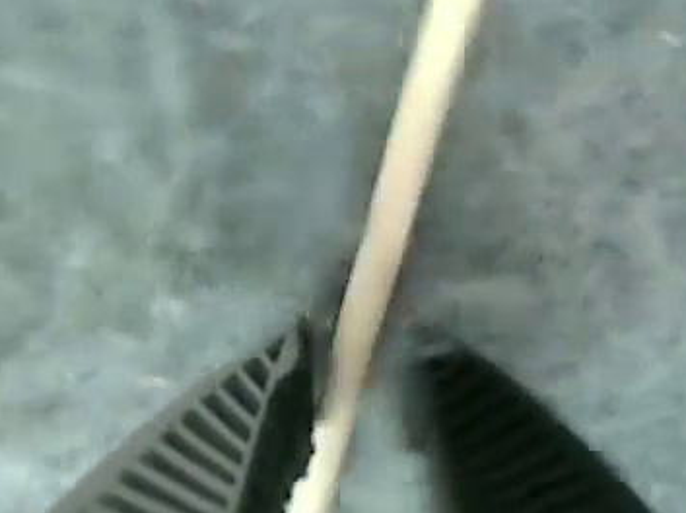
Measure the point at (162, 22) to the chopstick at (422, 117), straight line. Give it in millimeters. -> 31
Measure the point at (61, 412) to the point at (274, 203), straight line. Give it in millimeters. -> 44
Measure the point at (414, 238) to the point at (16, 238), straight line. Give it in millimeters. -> 50
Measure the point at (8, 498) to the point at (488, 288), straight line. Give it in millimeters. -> 77
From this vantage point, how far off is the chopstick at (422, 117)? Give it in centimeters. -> 10.3
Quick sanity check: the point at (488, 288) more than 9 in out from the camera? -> No
